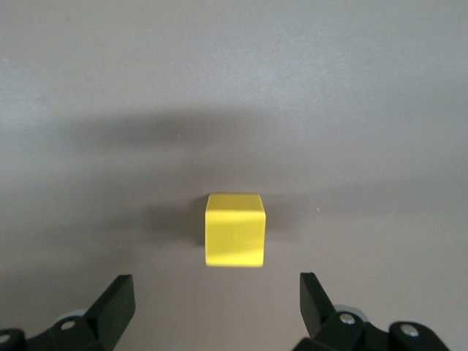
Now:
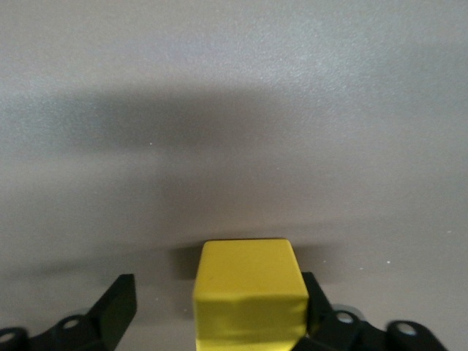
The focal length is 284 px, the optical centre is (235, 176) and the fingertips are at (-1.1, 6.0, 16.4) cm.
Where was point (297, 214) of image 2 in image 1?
[265, 179]
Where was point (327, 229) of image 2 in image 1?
[283, 188]
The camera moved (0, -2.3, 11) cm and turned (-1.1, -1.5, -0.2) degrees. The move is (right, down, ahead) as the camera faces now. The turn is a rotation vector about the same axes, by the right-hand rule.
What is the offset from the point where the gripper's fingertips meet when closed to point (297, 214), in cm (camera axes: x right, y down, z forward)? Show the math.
Match in image 1: (265, 179)
Lens distortion: small
With the camera's turn undone = (265, 179) rotated by (1.1, 1.5, 0.2) degrees = (273, 174)
Parallax in y = 174 - 214 = -40 px
Pixels from centre = 174 - 176 = -2 px
Depth = (focal length · move down - pixels from centre · move ahead) / parallax = (284 · (-2.3) - (-2) · 11) / (-40) = (-653.2 - (-22)) / (-40) = -631.2 / (-40) = 15.8 cm
Right of the camera = (x - centre x) · depth / focal length = (297 - 235) · 15.8 / 284 = 3.4 cm
Down from the camera = (y - centre y) · depth / focal length = (214 - 176) · 15.8 / 284 = 2.1 cm
From the fingertips = (right, down, depth) - fingertips = (3.4, 2.1, 15.8) - (-1.1, 6.0, 16.4) = (4.5, -3.9, -0.6) cm
Is that point where the fingertips would close? no
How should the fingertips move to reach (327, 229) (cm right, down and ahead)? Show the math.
Match in image 1: (283, 188)
Lens distortion: small
With the camera's turn undone = (283, 188) rotated by (1.1, 1.5, 0.2) degrees = (291, 183)
Parallax in y = 183 - 229 = -46 px
Pixels from centre = 183 - 176 = 7 px
Depth = (focal length · move down - pixels from centre · move ahead) / parallax = (284 · (-2.3) - 7 · 11) / (-46) = (-653.2 - 77) / (-46) = -730.2 / (-46) = 15.9 cm
Right of the camera = (x - centre x) · depth / focal length = (327 - 235) · 15.9 / 284 = 5.2 cm
Down from the camera = (y - centre y) · depth / focal length = (229 - 176) · 15.9 / 284 = 3.0 cm
From the fingertips = (right, down, depth) - fingertips = (5.2, 3.0, 15.9) - (-1.1, 6.0, 16.4) = (6.3, -3.0, -0.5) cm
Is that point where the fingertips would close? no
